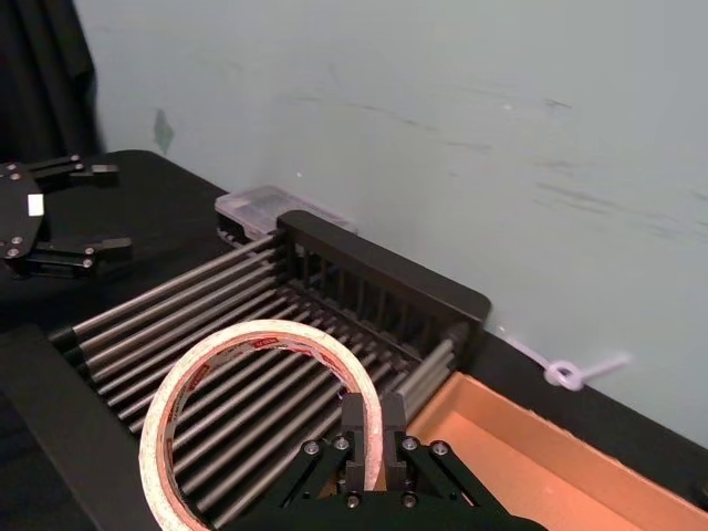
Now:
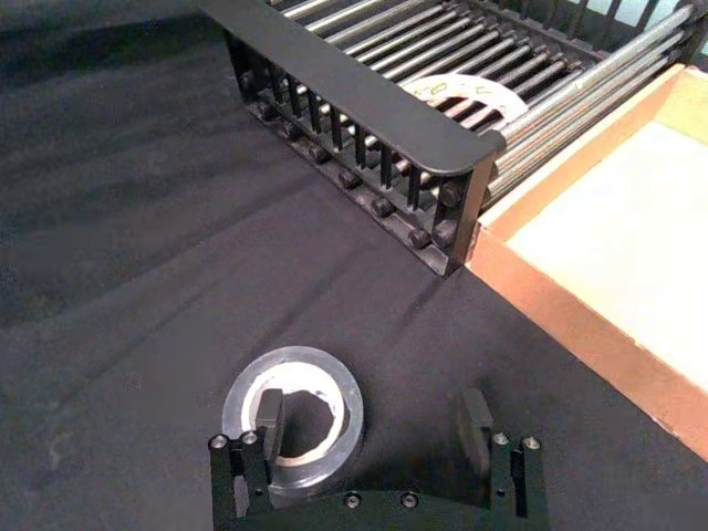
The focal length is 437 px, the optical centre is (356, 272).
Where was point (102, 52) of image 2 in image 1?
out of view
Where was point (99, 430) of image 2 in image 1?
out of view
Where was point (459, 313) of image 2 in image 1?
out of view
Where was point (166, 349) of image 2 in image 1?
out of view
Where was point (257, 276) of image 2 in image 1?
out of view
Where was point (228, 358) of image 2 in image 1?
out of view
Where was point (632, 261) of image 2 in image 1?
out of view
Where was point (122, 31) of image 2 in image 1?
out of view
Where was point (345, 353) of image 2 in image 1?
out of view
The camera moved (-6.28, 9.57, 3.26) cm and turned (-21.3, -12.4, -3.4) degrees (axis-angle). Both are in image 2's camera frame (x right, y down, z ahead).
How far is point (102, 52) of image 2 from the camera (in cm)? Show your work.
In image 1: out of view, so can't triangulate
Depth ≈ 40.4 cm
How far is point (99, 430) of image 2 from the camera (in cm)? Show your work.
In image 1: out of view, so can't triangulate
Depth ≈ 20.5 cm
